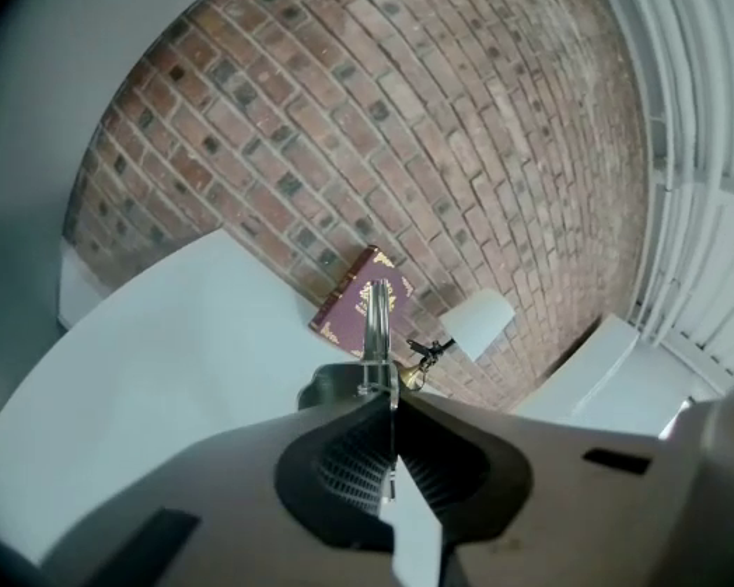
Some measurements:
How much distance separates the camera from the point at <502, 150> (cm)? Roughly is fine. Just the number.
41
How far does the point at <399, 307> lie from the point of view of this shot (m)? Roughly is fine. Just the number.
0.51
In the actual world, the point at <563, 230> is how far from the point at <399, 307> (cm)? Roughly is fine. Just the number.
70
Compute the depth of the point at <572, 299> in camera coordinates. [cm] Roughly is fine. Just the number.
79
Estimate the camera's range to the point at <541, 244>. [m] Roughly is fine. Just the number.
0.58
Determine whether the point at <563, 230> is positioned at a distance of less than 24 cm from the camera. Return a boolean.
false
